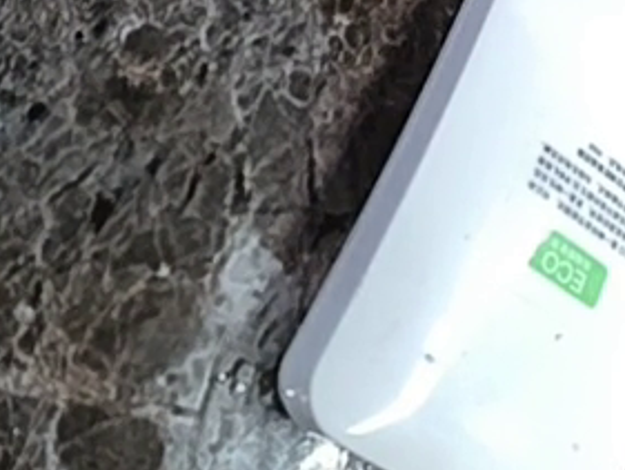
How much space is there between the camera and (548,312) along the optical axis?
0.105 metres

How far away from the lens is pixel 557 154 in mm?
108

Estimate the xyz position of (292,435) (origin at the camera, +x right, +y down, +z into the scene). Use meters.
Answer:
(-0.002, 0.030, 0.111)

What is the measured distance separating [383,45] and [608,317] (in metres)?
0.054

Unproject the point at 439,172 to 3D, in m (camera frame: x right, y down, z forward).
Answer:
(0.017, -0.008, 0.103)

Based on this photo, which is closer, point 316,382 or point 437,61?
point 316,382

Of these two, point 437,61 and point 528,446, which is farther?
point 437,61

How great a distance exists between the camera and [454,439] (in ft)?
0.325

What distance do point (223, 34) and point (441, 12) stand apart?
3.8cm

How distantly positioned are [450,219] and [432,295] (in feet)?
0.034

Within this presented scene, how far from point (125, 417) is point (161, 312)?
16 millimetres

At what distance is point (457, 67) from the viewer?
108 millimetres

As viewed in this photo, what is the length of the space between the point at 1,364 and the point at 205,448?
32mm

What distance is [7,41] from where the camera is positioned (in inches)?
4.05

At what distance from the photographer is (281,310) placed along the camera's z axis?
0.367ft

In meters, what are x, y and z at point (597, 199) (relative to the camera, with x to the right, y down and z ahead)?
(0.043, -0.005, 0.110)

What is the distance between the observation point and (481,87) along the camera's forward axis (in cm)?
10.6

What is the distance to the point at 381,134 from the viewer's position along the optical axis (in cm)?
11.9

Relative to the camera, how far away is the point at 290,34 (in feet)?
0.380
